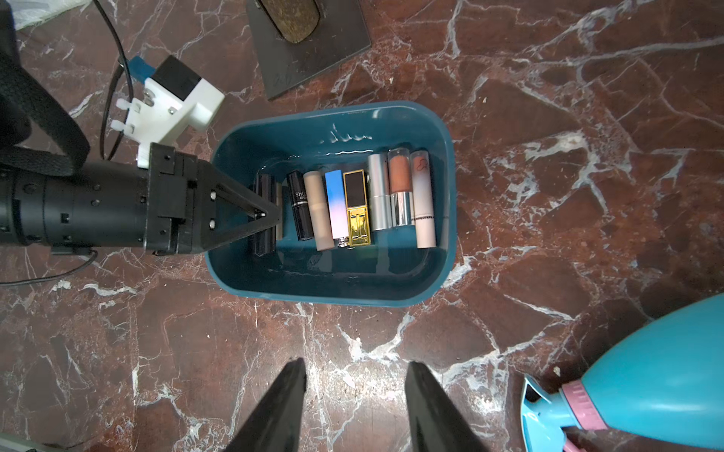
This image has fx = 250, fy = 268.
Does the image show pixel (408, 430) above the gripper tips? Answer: No.
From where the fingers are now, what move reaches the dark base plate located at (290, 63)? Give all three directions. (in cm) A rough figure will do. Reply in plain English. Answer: My fingers reach the dark base plate located at (290, 63) once I move 8 centimetres left, 12 centimetres up and 32 centimetres forward.
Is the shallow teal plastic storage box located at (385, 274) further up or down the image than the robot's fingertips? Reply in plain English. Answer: The shallow teal plastic storage box located at (385, 274) is further up in the image.
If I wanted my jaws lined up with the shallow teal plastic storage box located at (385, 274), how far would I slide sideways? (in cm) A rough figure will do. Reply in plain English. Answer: Lining my fingers up with the shallow teal plastic storage box located at (385, 274) takes a sideways move of 3 centimetres right.
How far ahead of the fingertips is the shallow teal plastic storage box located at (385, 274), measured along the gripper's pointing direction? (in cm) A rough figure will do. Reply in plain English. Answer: The axial distance from the jaws to the shallow teal plastic storage box located at (385, 274) is 16 centimetres.
